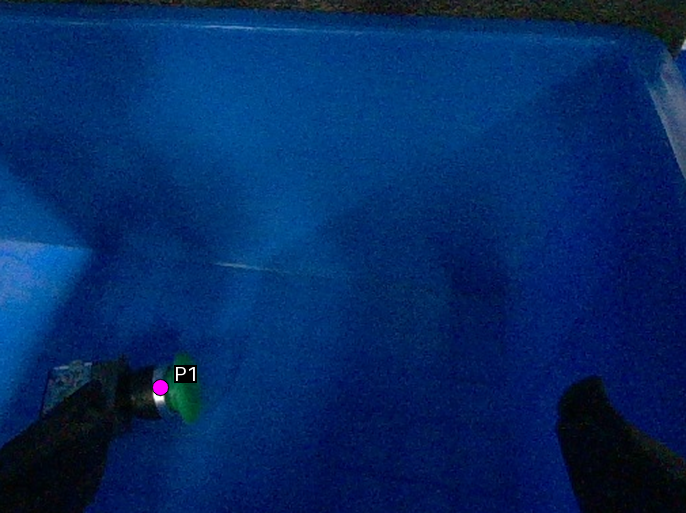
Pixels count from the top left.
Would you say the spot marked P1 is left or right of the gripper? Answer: left
